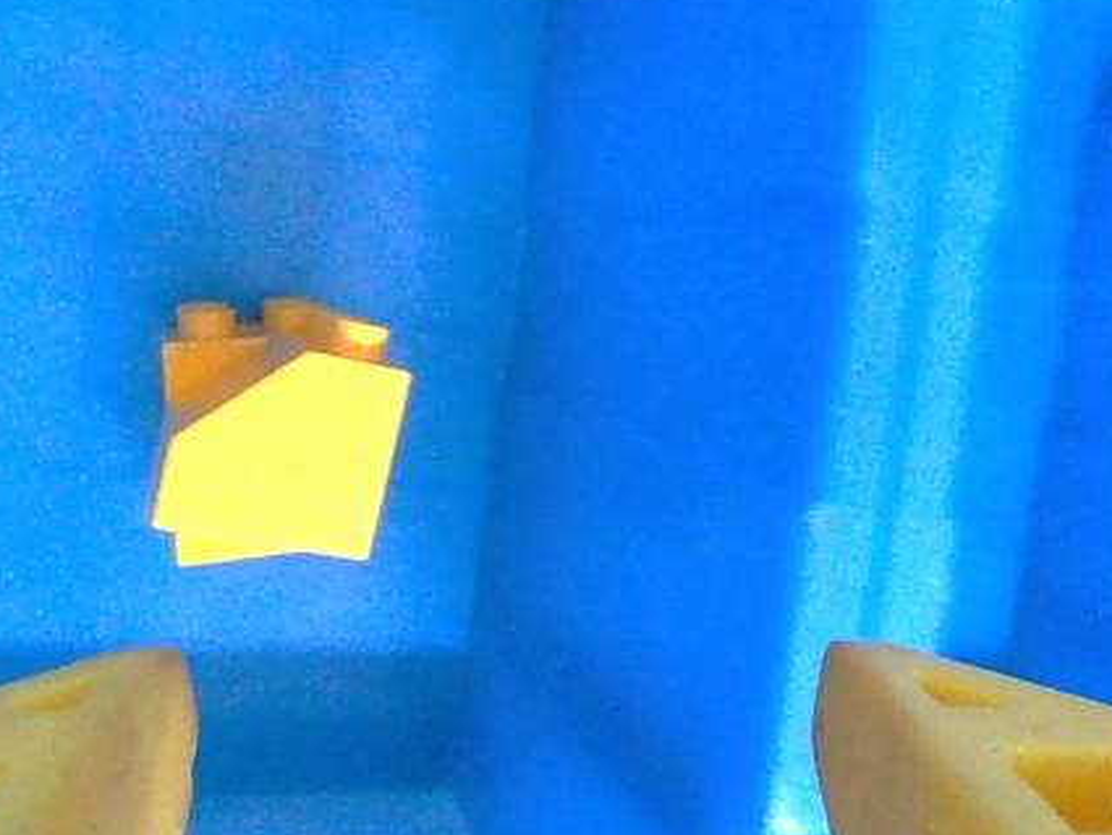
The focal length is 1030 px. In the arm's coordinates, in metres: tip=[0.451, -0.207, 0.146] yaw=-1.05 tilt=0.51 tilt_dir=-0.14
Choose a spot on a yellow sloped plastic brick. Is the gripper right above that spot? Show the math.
Yellow sloped plastic brick: pixel (281, 448)
Where the gripper would land: (363, 535)
Gap right in the image ≈ -0.012 m
Gap up in the image ≈ 0.014 m
Image right, in the arm's axes = (cos(yaw), sin(yaw)) = (cos(-1.05), sin(-1.05)) = (0.498, -0.867)
Image up, in the arm's axes = (-sin(yaw), cos(yaw)) = (0.867, 0.498)
Move = gap right · image right + gap up · image up = -0.012 · (0.498, -0.867) + 0.014 · (0.867, 0.498) = (0.006, 0.017) m
Target = tip + move = (0.451, -0.207) + (0.006, 0.017) = (0.457, -0.190) m
Length of the move = √(0.006² + 0.017²) = 0.018 m
Lined up (within 0.02 m)? 0.018 < 0.02, so yes
